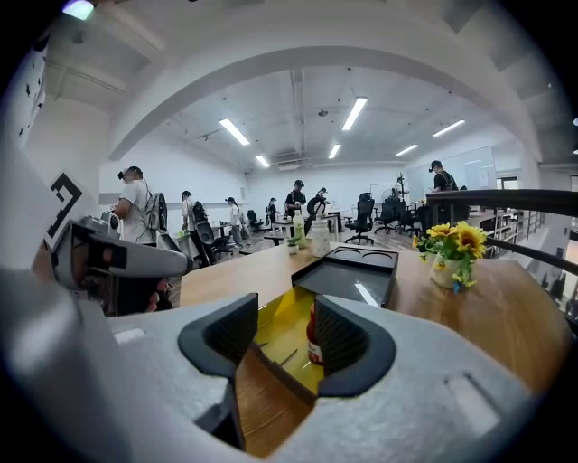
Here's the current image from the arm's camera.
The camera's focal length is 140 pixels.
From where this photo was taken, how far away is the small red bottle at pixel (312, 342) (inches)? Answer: Looking through the camera, the small red bottle at pixel (312, 342) is about 5.8in away.
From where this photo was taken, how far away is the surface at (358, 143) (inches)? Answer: Looking through the camera, the surface at (358, 143) is about 183.3in away.
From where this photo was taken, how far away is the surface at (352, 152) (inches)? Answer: Looking through the camera, the surface at (352, 152) is about 201.9in away.
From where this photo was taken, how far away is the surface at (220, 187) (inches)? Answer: Looking through the camera, the surface at (220, 187) is about 175.3in away.
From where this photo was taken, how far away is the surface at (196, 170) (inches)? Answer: Looking through the camera, the surface at (196, 170) is about 130.3in away.
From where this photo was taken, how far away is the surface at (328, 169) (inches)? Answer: Looking through the camera, the surface at (328, 169) is about 211.9in away.
